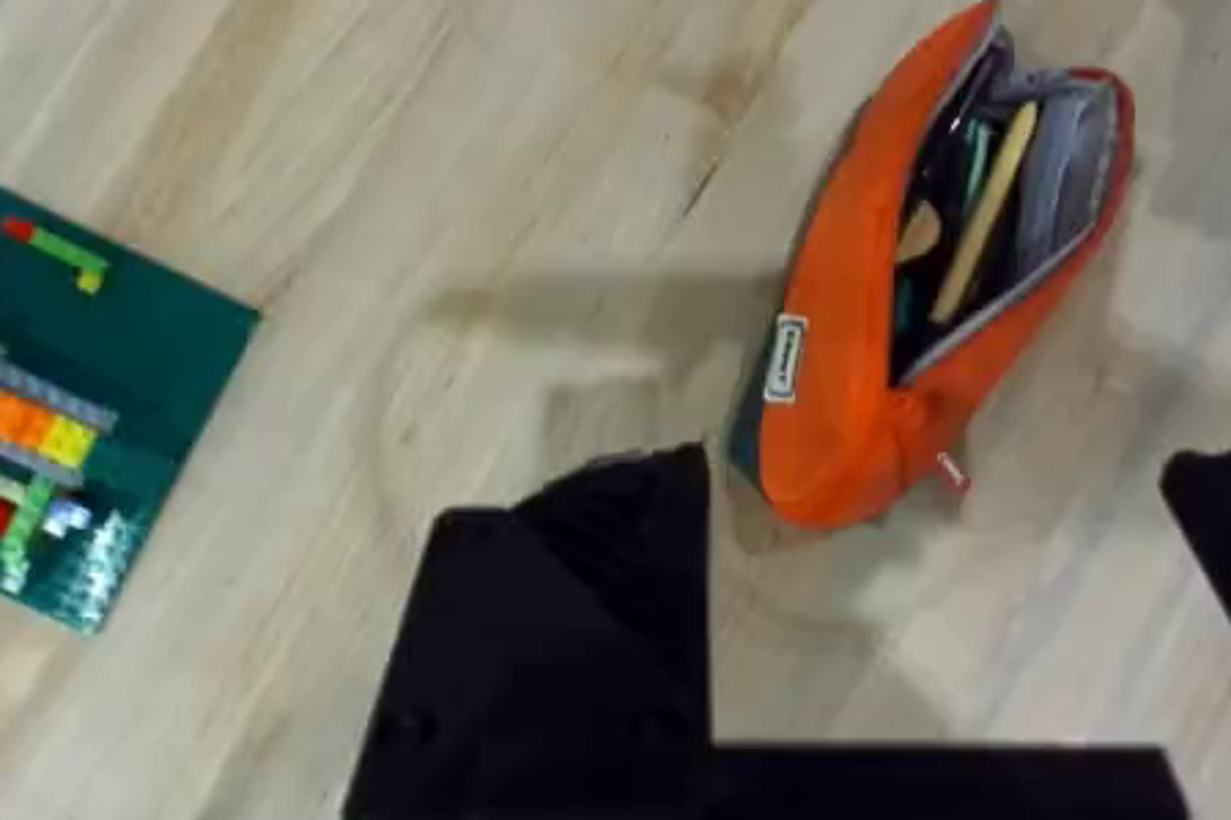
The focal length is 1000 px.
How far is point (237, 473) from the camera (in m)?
0.451
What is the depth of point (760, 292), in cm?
46.8
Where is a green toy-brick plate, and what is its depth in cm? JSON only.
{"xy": [135, 344], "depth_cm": 44.6}
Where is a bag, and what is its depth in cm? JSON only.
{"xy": [977, 179], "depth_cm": 44.4}
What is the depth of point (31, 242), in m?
0.443
